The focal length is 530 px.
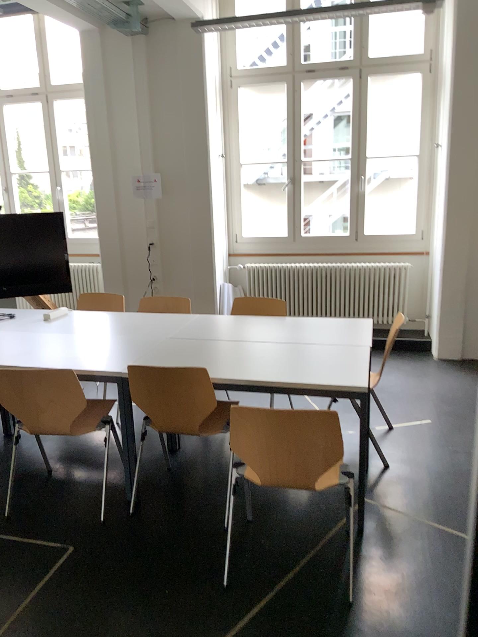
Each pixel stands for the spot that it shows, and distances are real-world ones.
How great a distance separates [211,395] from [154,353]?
609mm

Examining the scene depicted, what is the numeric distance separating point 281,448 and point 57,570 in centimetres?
115

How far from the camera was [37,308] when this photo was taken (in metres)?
4.03

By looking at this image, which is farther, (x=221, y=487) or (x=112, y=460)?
(x=112, y=460)

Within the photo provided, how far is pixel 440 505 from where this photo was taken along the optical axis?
8.73 feet

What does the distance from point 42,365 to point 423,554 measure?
81.0 inches

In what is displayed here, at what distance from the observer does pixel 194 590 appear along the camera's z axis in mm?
2166

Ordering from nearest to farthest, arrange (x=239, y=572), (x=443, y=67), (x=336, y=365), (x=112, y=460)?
(x=239, y=572)
(x=336, y=365)
(x=112, y=460)
(x=443, y=67)

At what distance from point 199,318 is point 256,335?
0.57 metres

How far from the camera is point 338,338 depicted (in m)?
3.01

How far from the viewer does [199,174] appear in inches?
194

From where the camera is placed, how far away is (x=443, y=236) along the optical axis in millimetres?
4551

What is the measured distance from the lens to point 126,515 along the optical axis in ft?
8.74

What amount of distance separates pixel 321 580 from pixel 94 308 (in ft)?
8.72

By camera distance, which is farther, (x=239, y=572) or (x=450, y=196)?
(x=450, y=196)

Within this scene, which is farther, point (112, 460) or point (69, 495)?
point (112, 460)

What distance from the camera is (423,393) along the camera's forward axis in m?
4.08

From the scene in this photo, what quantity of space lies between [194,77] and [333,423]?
3836 millimetres

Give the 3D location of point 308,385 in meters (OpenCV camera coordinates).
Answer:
(0.32, 0.34, 2.39)

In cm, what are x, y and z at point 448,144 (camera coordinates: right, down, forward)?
(175, -139, 440)

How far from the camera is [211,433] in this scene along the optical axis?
2.66 m

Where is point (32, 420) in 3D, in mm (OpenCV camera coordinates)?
(-1024, 544, 2639)

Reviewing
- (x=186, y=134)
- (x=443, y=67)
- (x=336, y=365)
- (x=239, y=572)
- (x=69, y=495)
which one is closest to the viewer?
(x=239, y=572)
